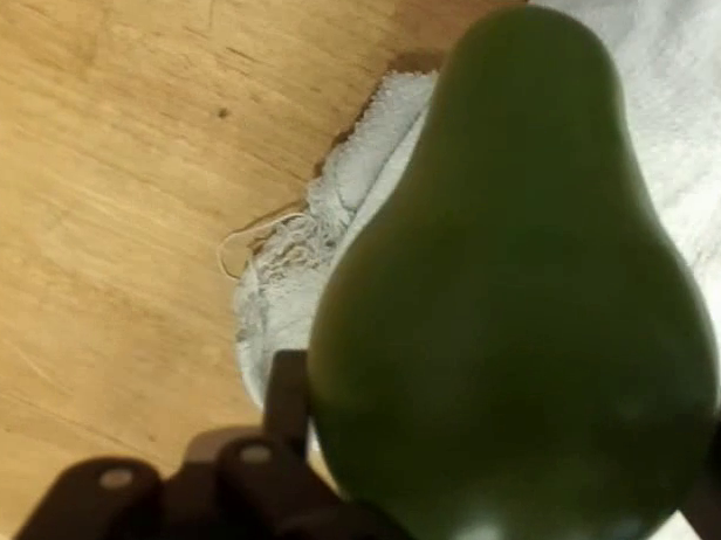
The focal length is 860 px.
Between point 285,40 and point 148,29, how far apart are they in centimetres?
5.2

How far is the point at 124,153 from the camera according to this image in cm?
34.3

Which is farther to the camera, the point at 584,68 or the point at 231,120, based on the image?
the point at 231,120

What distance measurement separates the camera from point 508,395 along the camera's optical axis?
119 mm

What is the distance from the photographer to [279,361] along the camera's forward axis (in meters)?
0.156

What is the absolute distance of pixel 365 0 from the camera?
32.1 centimetres

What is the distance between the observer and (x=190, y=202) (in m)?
0.352

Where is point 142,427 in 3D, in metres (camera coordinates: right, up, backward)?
(-0.102, -0.073, -0.394)

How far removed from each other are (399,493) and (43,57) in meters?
0.268

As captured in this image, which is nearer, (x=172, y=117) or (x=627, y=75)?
(x=627, y=75)

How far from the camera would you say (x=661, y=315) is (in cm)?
12.6

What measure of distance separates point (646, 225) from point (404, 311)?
4.1 centimetres

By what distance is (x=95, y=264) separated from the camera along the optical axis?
362 mm

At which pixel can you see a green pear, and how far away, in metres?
(521, 237), 0.129 metres

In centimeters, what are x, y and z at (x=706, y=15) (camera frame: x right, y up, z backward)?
(11.6, 8.5, -29.4)

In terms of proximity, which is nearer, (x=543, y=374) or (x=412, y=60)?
(x=543, y=374)

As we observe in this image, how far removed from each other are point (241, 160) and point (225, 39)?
48 mm

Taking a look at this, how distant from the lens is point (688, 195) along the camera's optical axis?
336 millimetres
